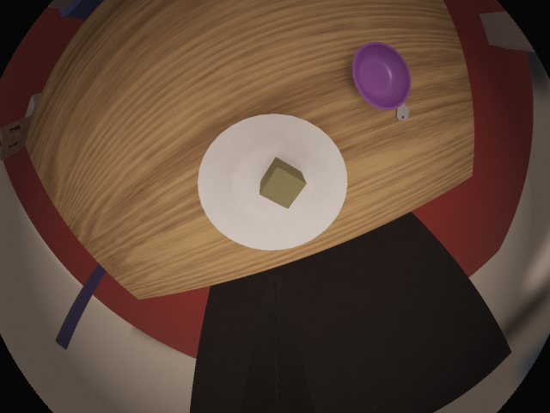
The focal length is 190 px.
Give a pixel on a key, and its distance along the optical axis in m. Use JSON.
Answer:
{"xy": [402, 113], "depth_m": 0.182}

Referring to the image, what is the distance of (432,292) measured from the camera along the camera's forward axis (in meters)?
0.342

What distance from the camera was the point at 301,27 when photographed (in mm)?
136

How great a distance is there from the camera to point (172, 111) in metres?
0.178

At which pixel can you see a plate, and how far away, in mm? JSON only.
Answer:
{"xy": [246, 169], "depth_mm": 217}

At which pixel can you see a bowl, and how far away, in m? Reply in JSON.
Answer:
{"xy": [381, 76], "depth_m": 0.159}

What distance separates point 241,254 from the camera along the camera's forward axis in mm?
293

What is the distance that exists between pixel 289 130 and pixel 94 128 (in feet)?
0.923

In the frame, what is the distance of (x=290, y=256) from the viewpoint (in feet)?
0.986

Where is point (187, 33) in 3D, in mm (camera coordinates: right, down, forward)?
(-97, -191, 130)

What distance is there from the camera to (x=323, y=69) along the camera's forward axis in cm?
16.3

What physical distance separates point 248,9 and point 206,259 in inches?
14.17

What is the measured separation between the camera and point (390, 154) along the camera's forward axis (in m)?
0.215

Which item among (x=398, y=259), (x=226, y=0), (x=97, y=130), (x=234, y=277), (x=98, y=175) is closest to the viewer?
(x=226, y=0)

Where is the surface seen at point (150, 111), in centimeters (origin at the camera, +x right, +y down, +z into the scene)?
(-15.0, -11.5, 17.3)

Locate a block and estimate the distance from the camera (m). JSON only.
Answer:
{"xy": [282, 183], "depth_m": 0.190}

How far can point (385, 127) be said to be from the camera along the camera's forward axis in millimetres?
197

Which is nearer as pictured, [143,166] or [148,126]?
[148,126]

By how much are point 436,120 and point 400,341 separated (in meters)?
0.469

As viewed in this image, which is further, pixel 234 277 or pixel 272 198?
pixel 234 277

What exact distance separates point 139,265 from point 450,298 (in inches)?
29.64
